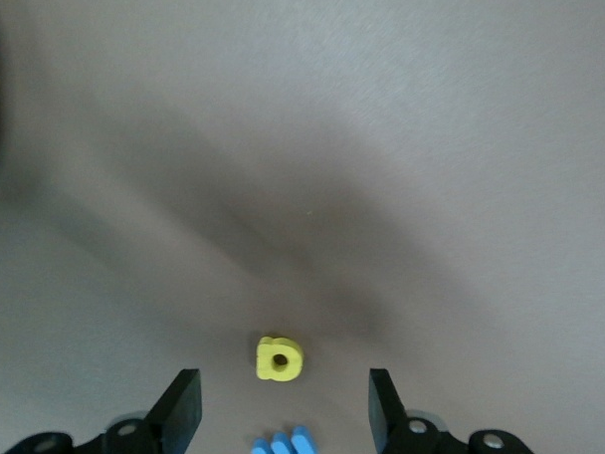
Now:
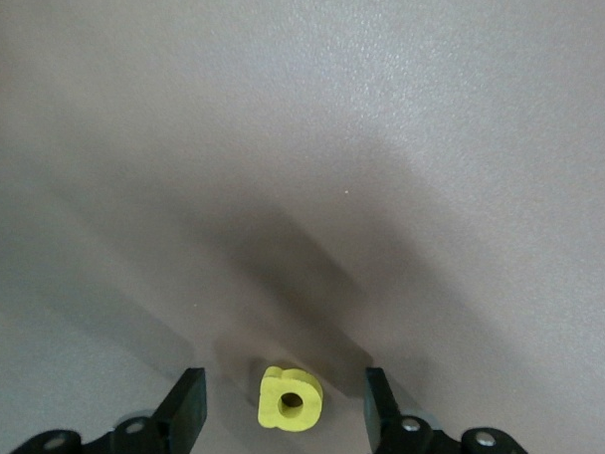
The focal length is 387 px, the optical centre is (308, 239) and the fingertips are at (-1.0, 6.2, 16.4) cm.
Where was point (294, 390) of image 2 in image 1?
[282, 352]
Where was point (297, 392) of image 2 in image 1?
[283, 354]
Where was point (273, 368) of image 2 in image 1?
[265, 338]
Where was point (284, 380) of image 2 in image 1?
[274, 346]
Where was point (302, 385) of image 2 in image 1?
[287, 349]
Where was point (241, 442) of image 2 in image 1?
[245, 391]
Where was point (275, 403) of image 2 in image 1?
[268, 362]
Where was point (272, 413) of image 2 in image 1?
[266, 369]
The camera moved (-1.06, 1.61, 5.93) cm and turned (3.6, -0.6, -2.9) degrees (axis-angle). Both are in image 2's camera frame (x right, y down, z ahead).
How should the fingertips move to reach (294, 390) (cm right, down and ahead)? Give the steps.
Same point in image 1: (282, 352)
Lens distortion: small
Corrected for the turn = (282, 352) rotated by (-3.6, 0.6, 2.9) degrees = (279, 377)
Disparity in x = 279 - 294 = -15 px
Pixels from centre = 279 - 308 = -29 px
Depth = (focal length * move right - pixels from centre * move ahead) / disparity = (387 * (-1.06) - (-29) * 5.93) / (-15) = (-410.22 - (-171.97)) / (-15) = -238.25 / (-15) = 15.9 cm
Right of the camera = (x - centre x) * depth / focal length = (294 - 308) * 15.9 / 387 = -0.6 cm
Down from the camera = (y - centre y) * depth / focal length = (390 - 239) * 15.9 / 387 = 6.2 cm
Offset = (right, down, depth) - fingertips = (-0.6, 6.2, 15.9) - (-1.0, 6.2, 16.4) = (0.4, 0.0, -0.5) cm
Between the fingers? yes
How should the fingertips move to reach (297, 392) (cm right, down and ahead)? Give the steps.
Same point in image 1: (283, 354)
Lens distortion: small
Corrected for the turn = (283, 354) rotated by (-3.6, 0.6, 2.9) degrees = (280, 380)
Disparity in x = 280 - 297 = -17 px
Pixels from centre = 280 - 308 = -28 px
Depth = (focal length * move right - pixels from centre * move ahead) / disparity = (387 * (-1.06) - (-28) * 5.93) / (-17) = (-410.22 - (-166.04)) / (-17) = -244.18 / (-17) = 14.4 cm
Right of the camera = (x - centre x) * depth / focal length = (297 - 308) * 14.4 / 387 = -0.4 cm
Down from the camera = (y - centre y) * depth / focal length = (392 - 239) * 14.4 / 387 = 5.7 cm
Offset = (right, down, depth) - fingertips = (-0.4, 5.7, 14.4) - (-1.0, 6.2, 16.4) = (0.6, -0.5, -2.0) cm
Between the fingers? yes
